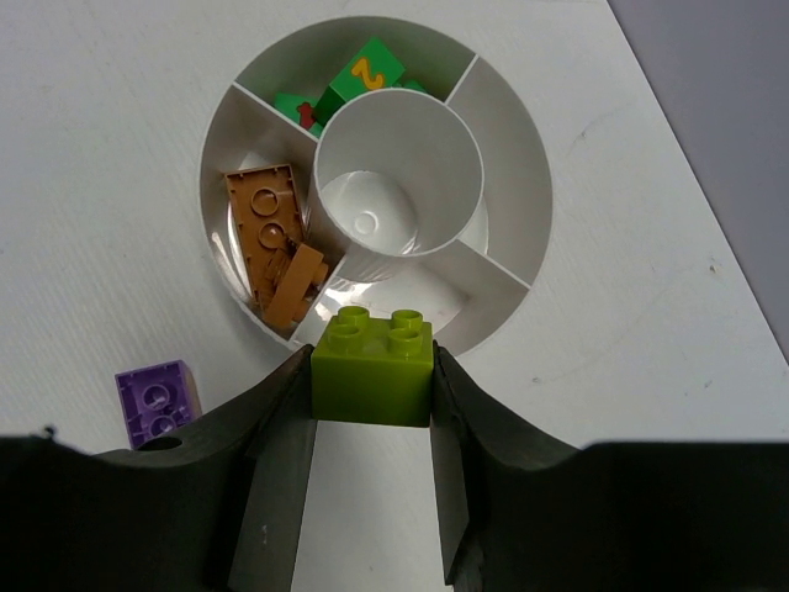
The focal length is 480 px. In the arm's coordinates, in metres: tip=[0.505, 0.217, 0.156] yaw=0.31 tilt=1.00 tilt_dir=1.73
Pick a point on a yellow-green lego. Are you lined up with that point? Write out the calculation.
Yellow-green lego: at (371, 363)
Where the gripper would land if lowered straight down: (374, 357)
Error right in the picture ≈ -0.006 m
Error up in the picture ≈ -0.001 m
Picture right, in the arm's axes = (cos(yaw), sin(yaw)) = (cos(0.31), sin(0.31)) = (0.952, 0.305)
Picture up, in the arm's axes = (-sin(yaw), cos(yaw)) = (-0.305, 0.952)
Move = error right × picture right + error up × picture up = -0.006 × (0.952, 0.305) + (-0.001) × (-0.305, 0.952) = (-0.005, -0.003) m
New position = tip + move = (0.505, 0.217) + (-0.005, -0.003) = (0.500, 0.214) m
Distance to move = √((-0.005)² + (-0.003)²) = 0.006 m
Lined up (within 0.02 m)? 0.006 < 0.02, so yes
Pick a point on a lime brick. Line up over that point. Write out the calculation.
Lime brick: at (374, 68)
Where the gripper would land if lowered straight down: (374, 357)
Error right in the picture ≈ 0.006 m
Error up in the picture ≈ 0.119 m
Picture right, in the arm's axes = (cos(yaw), sin(yaw)) = (cos(0.31), sin(0.31)) = (0.952, 0.305)
Picture up, in the arm's axes = (-sin(yaw), cos(yaw)) = (-0.305, 0.952)
Move = error right × picture right + error up × picture up = 0.006 × (0.952, 0.305) + 0.119 × (-0.305, 0.952) = (-0.031, 0.115) m
New position = tip + move = (0.505, 0.217) + (-0.031, 0.115) = (0.474, 0.332) m
Distance to move = √((-0.031)² + 0.115²) = 0.119 m
Already lined up (within 0.02 m)? 0.119 ≥ 0.02, so no
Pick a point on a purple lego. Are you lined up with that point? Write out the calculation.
Purple lego: at (160, 401)
Where the gripper would land if lowered straight down: (374, 357)
Error right in the picture ≈ -0.087 m
Error up in the picture ≈ -0.025 m
Picture right, in the arm's axes = (cos(yaw), sin(yaw)) = (cos(0.31), sin(0.31)) = (0.952, 0.305)
Picture up, in the arm's axes = (-sin(yaw), cos(yaw)) = (-0.305, 0.952)
Move = error right × picture right + error up × picture up = -0.087 × (0.952, 0.305) + (-0.025) × (-0.305, 0.952) = (-0.075, -0.050) m
New position = tip + move = (0.505, 0.217) + (-0.075, -0.050) = (0.430, 0.167) m
Distance to move = √((-0.075)² + (-0.050)²) = 0.090 m
Lined up (within 0.02 m)? 0.090 ≥ 0.02, so no
